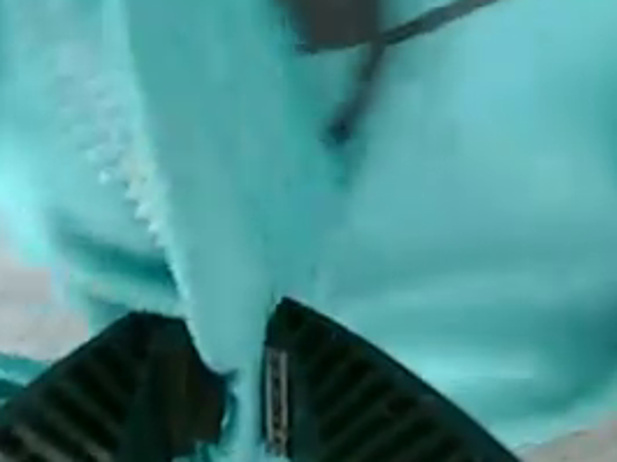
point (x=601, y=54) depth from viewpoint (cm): 15.7
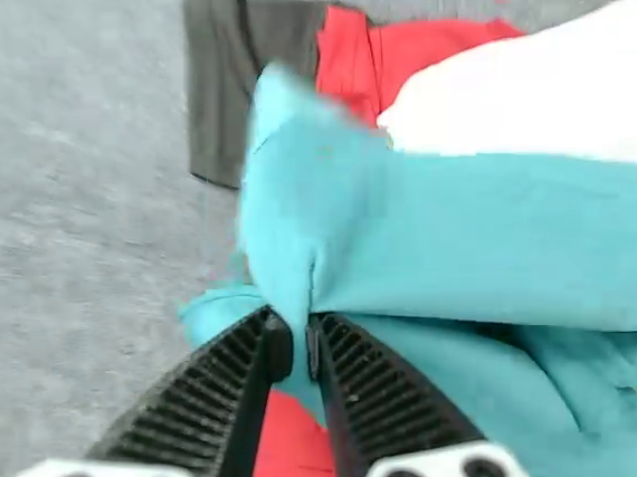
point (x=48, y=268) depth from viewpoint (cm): 30.6
